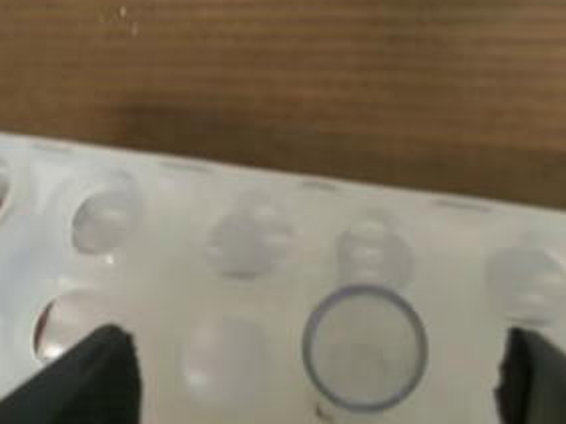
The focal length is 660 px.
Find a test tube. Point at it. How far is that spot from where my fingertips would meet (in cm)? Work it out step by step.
Where the fingertips would meet: pixel (317, 367), depth ≈ 9.9 cm
Test tube: pixel (366, 332), depth ≈ 12.9 cm
Ahead = object depth − fingertip depth = 12.9 − 9.9 = 3.0 cm
Right of the fingertips ≈ 1.0 cm
Down from the fingertips ≈ 0.2 cm
Straight-line distance = √(ahead² + right² + down²) = √(3.0² + 1.0² + 0.2²) = 3.2 cm
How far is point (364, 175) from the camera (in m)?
0.241
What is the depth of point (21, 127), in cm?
26.0
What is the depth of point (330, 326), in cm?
13.0
